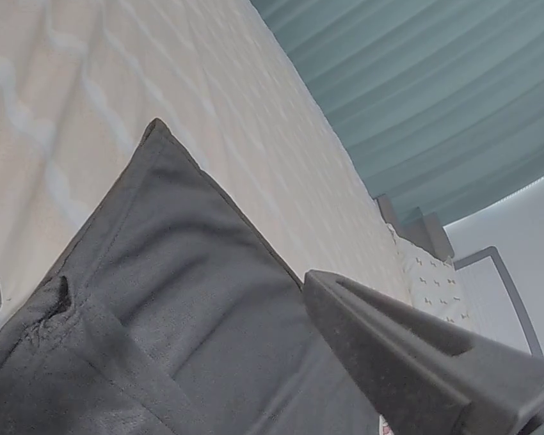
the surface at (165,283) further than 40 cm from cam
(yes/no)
no
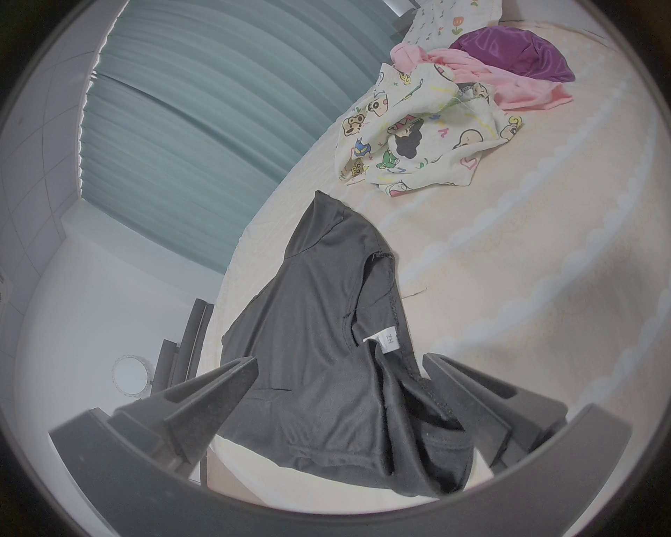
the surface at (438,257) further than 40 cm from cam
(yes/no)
no
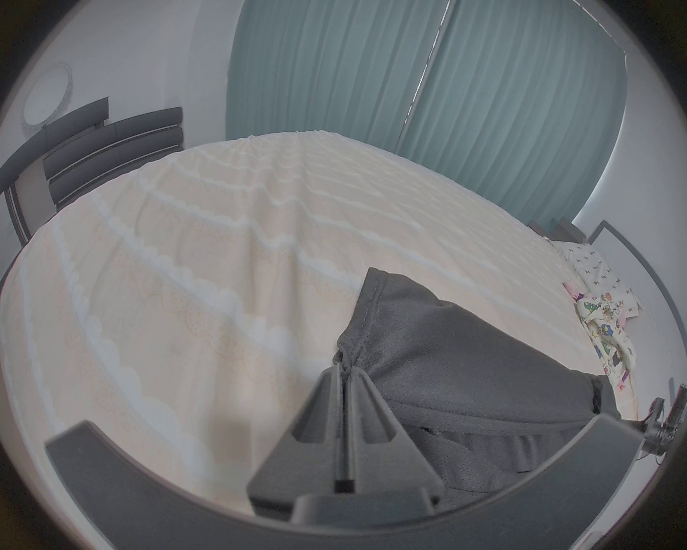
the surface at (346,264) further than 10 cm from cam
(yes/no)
yes
